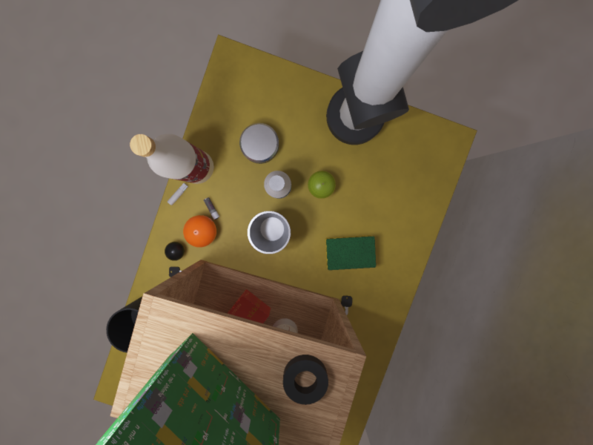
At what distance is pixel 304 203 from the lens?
0.822 m

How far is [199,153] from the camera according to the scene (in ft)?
2.286

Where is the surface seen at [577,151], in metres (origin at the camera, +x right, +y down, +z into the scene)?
(0.514, -0.129, 0.662)

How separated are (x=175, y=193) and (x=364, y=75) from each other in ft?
1.632

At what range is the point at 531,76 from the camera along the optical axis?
1.733 metres

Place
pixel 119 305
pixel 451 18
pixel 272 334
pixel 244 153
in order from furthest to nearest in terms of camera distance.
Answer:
pixel 119 305 > pixel 244 153 > pixel 272 334 > pixel 451 18

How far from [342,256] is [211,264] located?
29.4 cm

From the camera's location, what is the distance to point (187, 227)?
763 mm

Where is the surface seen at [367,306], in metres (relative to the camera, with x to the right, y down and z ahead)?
(0.163, 0.194, 0.835)

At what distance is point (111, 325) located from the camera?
73.6cm

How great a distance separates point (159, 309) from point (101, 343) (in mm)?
1554

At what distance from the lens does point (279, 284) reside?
816 mm

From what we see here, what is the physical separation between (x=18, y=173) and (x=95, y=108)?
48.7 centimetres

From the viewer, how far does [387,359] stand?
0.842 metres

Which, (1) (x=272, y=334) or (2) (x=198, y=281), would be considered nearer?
(1) (x=272, y=334)

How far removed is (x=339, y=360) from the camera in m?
0.518

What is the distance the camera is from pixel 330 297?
2.701 feet

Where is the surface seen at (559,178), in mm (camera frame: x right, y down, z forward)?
(497, -83, 685)

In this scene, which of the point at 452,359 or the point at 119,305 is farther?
the point at 119,305

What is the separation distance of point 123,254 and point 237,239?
3.857 ft

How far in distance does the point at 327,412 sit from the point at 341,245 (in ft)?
1.173

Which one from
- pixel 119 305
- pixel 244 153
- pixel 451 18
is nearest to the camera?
pixel 451 18

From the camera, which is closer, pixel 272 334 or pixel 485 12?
pixel 485 12
